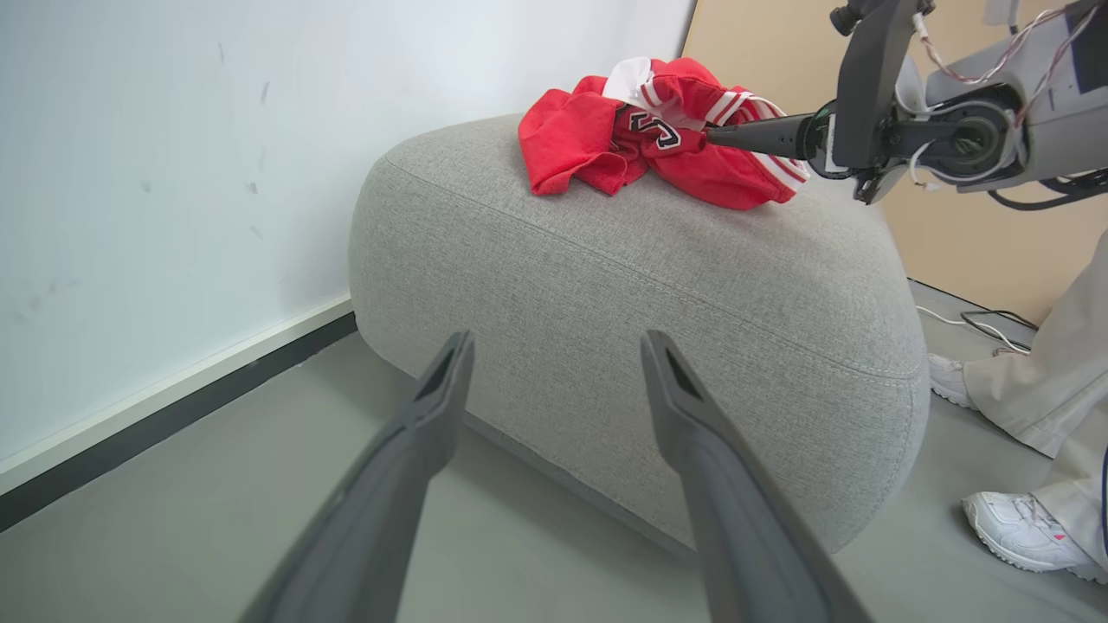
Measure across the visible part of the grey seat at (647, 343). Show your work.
Physical size ≈ 51.5 cm
Edges: (351, 283), (927, 400)
Size in pixels = √((927 - 351)² + (400 - 283)²) = 588 px
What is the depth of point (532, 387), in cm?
37.9
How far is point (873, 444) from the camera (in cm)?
29.2
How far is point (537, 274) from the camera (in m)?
0.346
